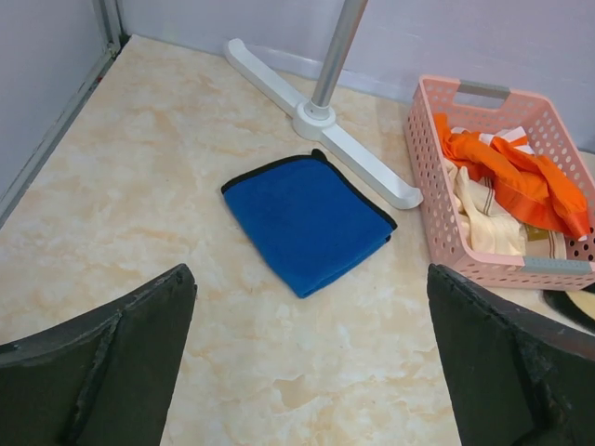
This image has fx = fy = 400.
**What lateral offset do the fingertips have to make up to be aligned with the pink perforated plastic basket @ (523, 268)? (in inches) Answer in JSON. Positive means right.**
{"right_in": 8.5}

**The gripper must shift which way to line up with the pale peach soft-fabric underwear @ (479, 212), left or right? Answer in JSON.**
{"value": "right"}

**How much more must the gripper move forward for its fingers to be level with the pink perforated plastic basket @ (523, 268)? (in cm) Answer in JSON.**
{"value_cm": 14.5}

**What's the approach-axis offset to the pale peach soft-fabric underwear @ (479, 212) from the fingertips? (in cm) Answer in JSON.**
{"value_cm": 23.6}

